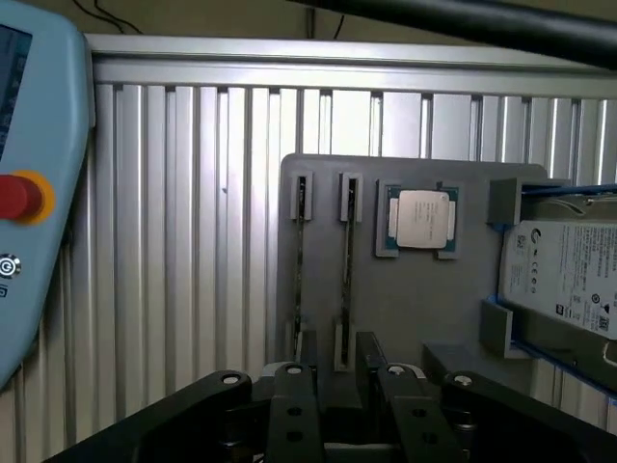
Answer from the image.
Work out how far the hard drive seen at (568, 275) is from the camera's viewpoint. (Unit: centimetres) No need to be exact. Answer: 22 centimetres
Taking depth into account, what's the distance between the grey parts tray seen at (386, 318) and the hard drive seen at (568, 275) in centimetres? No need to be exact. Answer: 13 centimetres
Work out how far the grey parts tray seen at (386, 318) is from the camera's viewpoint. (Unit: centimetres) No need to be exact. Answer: 30 centimetres
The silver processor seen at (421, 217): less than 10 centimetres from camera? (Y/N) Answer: N
